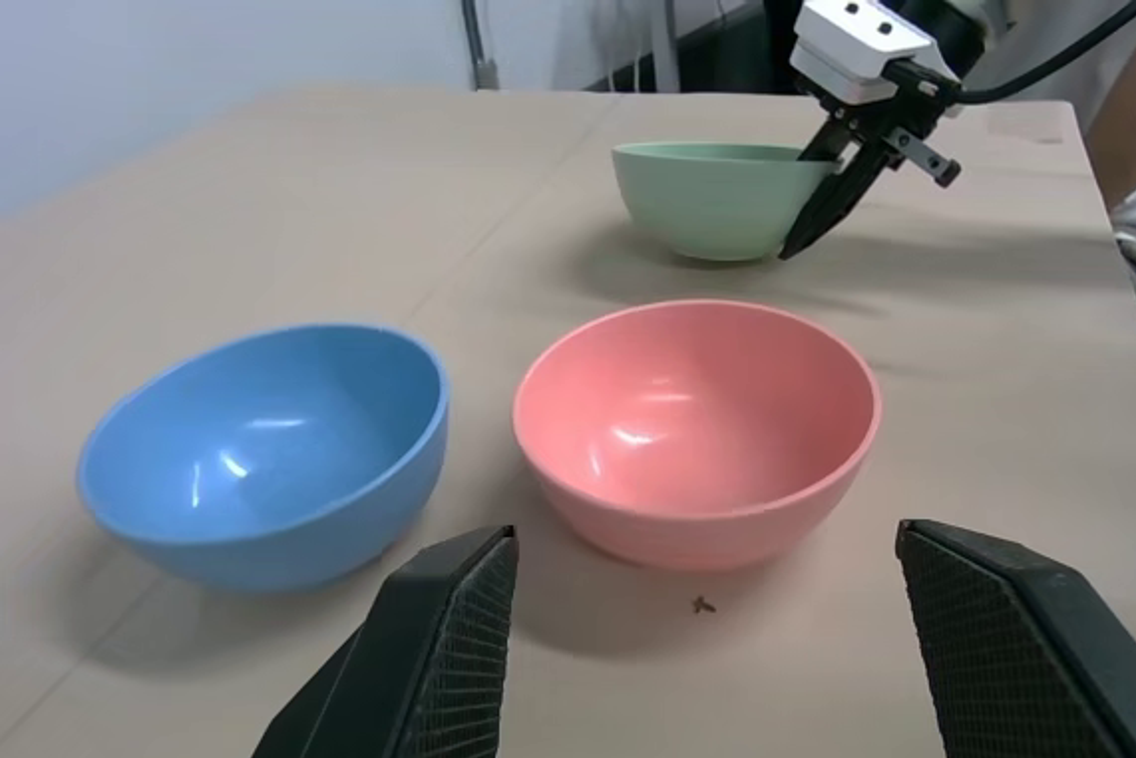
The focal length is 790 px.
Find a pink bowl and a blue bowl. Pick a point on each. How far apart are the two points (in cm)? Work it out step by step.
Pink bowl: at (697, 432), depth ≈ 33.2 cm
Blue bowl: at (275, 458), depth ≈ 33.1 cm
Gap in the image plane ≈ 17.9 cm
Depth gap = 33.2 - 33.1 = 0.1 cm
Straight-line distance = sqrt(gap in the image plane^2 + depth gap^2) = sqrt(17.9^2 + 0.1^2) = 17.9 cm
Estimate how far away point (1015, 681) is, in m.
0.072
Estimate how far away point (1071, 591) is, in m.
0.074
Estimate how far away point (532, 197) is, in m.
0.551
